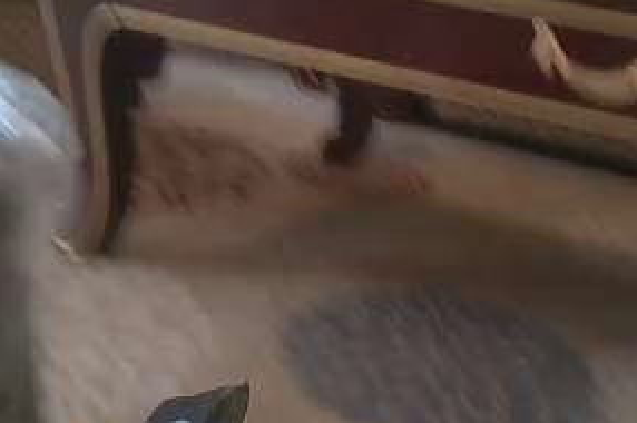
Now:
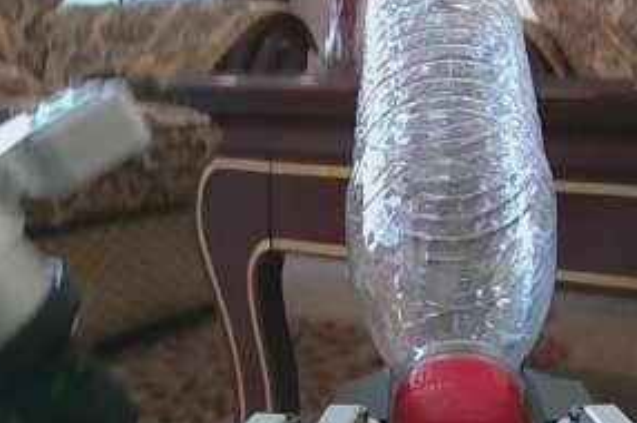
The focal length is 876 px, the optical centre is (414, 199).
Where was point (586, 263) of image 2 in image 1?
[417, 62]
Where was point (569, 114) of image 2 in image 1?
out of view
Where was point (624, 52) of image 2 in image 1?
out of view
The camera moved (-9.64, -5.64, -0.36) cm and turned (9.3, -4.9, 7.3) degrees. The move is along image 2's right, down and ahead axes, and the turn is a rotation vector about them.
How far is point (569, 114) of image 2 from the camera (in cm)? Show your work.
Same point in image 1: out of view, so can't triangulate
Depth ≈ 83.6 cm
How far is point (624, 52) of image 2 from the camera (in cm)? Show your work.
Same point in image 1: out of view, so can't triangulate
Depth ≈ 219.1 cm
